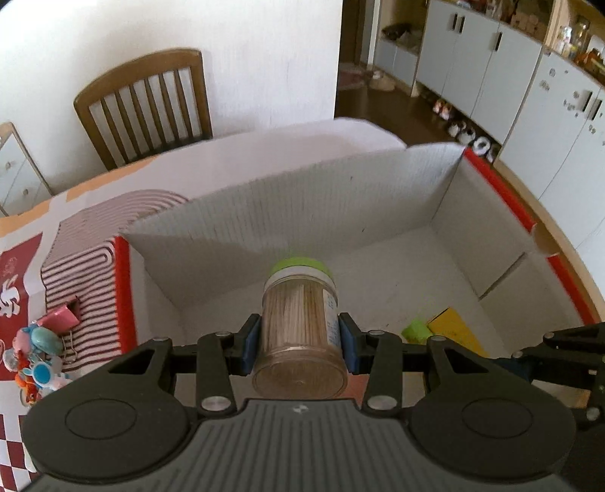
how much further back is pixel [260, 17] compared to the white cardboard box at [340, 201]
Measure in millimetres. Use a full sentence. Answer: The additional distance from the camera to pixel [260, 17], beyond the white cardboard box at [340, 201], is 481 mm.
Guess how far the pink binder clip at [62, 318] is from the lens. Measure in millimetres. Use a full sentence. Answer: From the look of it, the pink binder clip at [62, 318] is 195 mm from the camera.
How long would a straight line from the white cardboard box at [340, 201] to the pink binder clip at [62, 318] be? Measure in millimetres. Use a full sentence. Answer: The 3D distance between the white cardboard box at [340, 201] and the pink binder clip at [62, 318] comes to 277 mm.
